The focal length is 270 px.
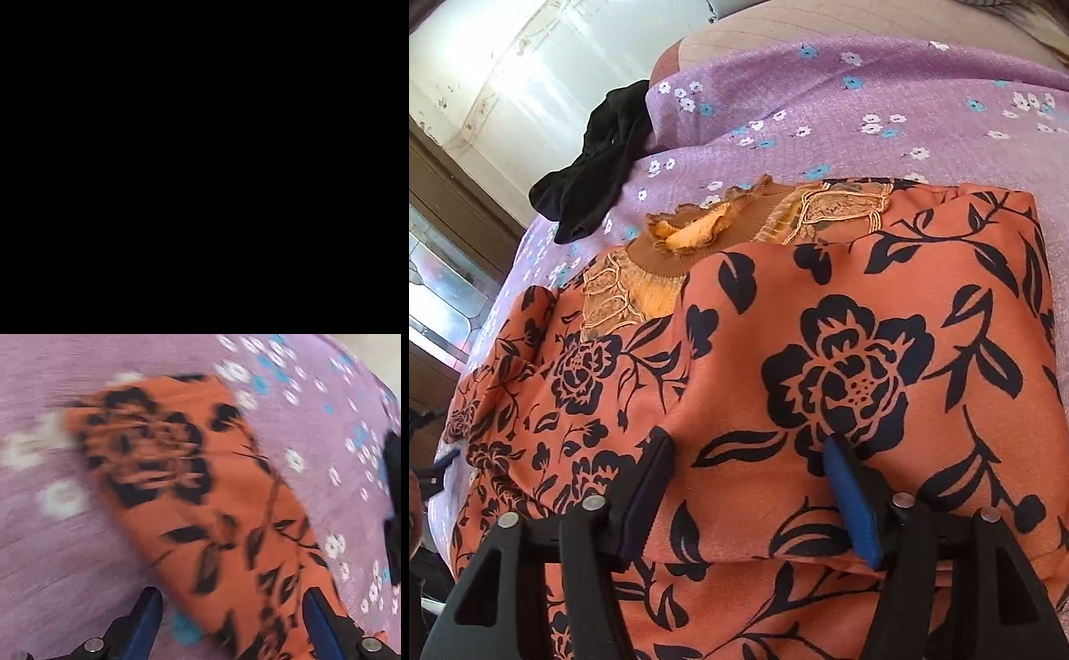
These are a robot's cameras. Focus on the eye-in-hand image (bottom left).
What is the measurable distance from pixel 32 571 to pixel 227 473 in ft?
0.365

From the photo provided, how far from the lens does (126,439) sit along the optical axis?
0.131 m

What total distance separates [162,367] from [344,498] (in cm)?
25.0

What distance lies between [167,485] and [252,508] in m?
0.053

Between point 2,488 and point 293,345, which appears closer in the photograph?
point 2,488

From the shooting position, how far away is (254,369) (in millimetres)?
260

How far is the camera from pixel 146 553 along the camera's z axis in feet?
0.404

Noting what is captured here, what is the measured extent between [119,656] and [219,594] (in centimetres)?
7.1

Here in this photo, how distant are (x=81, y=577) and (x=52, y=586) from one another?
0.014 m

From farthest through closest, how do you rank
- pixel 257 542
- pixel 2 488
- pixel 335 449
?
1. pixel 335 449
2. pixel 257 542
3. pixel 2 488

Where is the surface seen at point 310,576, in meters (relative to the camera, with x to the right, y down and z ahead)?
(0.076, 0.054, 0.170)

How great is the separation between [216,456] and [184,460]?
0.022 m

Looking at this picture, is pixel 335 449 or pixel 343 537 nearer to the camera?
pixel 343 537

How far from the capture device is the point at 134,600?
11.5 centimetres

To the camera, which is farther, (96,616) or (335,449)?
(335,449)

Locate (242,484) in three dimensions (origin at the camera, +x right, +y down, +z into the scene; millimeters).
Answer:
(24, -7, 153)

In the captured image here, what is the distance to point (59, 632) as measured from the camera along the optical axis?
90mm

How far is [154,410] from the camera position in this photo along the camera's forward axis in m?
0.145

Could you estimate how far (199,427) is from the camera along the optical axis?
0.156m

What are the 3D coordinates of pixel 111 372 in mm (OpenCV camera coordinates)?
(-56, -77, 147)

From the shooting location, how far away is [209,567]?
5.12 inches

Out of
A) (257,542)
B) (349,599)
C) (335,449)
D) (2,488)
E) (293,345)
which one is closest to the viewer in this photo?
(2,488)

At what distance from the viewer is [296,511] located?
17.7cm
